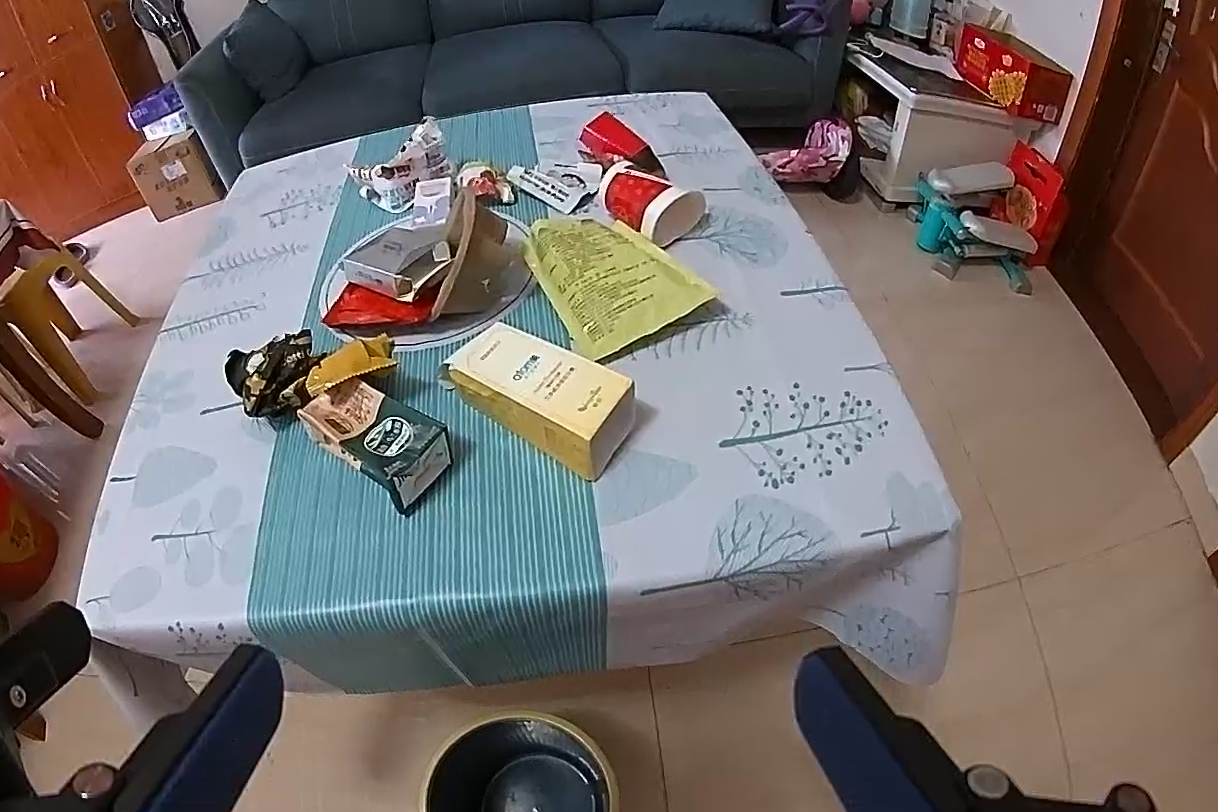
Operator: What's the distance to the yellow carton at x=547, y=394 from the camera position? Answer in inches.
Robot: 14.6 in.
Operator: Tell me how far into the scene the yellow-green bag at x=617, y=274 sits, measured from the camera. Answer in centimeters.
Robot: 45.4 cm, roughly.
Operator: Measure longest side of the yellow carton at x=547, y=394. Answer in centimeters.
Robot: Best guess, 12.4 cm.
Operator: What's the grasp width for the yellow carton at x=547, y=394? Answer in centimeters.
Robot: 6.3 cm or so.
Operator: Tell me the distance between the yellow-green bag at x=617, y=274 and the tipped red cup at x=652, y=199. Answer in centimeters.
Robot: That's roughly 8.4 cm.
